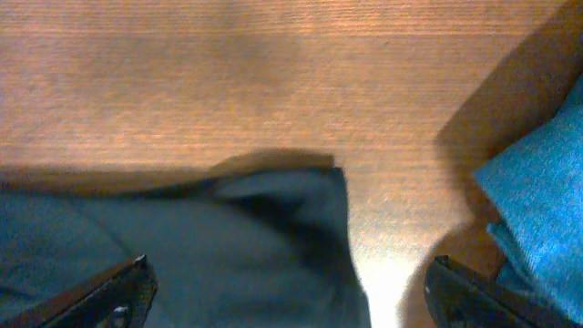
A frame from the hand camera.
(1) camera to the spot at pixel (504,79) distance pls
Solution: Roughly 19.7cm.
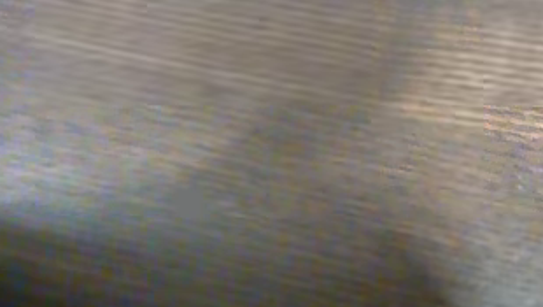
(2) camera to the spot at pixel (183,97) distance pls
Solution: Roughly 20.1cm.
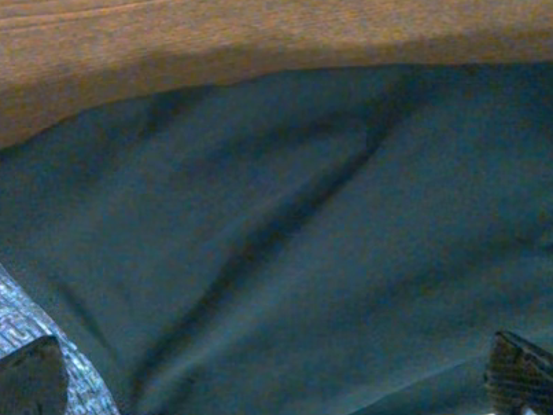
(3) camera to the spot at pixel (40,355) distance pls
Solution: Roughly 8.7cm.
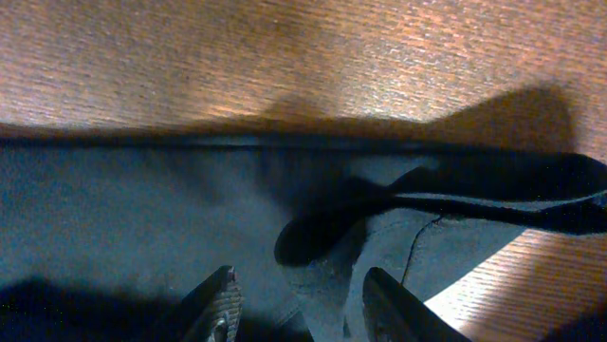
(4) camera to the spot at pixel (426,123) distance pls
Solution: Roughly 10.4cm.
